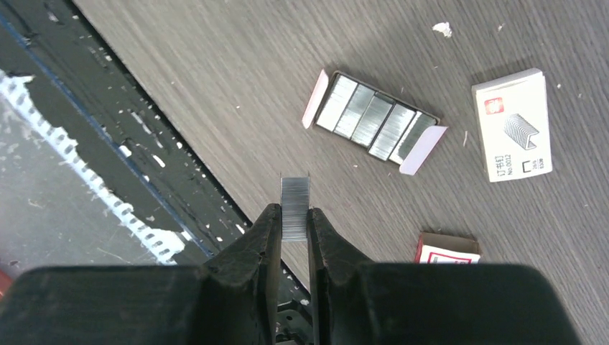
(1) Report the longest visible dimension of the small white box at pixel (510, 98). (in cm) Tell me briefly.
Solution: The longest visible dimension of the small white box at pixel (510, 98) is 5.7 centimeters.
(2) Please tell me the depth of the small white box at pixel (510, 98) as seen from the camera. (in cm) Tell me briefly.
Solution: The distance from the camera to the small white box at pixel (510, 98) is 15.6 centimeters.
